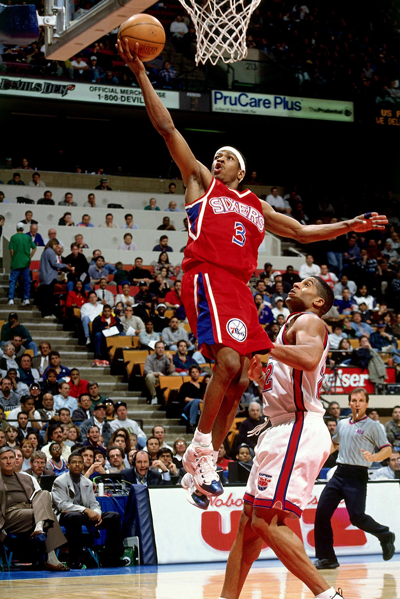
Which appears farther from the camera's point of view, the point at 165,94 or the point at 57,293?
the point at 165,94

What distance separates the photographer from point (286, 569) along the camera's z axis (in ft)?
28.0

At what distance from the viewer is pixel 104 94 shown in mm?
20047

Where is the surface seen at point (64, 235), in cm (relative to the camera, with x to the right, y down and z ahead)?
(-332, -155, 1836)

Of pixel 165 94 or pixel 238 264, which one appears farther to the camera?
pixel 165 94

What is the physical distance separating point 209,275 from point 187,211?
0.43m

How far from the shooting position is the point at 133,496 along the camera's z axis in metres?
9.00

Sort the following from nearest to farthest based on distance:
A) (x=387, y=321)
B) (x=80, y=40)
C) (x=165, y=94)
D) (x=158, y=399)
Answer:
(x=80, y=40)
(x=158, y=399)
(x=387, y=321)
(x=165, y=94)

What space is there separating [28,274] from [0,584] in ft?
31.7

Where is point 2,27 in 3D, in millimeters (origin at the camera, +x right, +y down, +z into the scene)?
(-1603, -2210, 6098)

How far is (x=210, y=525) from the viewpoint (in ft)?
30.3

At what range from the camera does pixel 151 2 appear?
5984 millimetres

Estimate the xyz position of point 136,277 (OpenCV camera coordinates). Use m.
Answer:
(-1.41, -0.50, 16.80)

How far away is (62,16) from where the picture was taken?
6.87 meters

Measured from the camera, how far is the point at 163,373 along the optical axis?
45.4ft

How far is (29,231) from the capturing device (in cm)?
1731

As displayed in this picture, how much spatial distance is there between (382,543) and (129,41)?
666 cm

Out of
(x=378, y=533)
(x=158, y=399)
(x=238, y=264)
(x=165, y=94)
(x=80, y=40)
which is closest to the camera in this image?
(x=238, y=264)

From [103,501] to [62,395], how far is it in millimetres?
3271

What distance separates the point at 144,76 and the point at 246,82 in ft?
57.6

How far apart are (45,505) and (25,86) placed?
13622 millimetres

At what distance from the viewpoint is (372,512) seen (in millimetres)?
10008
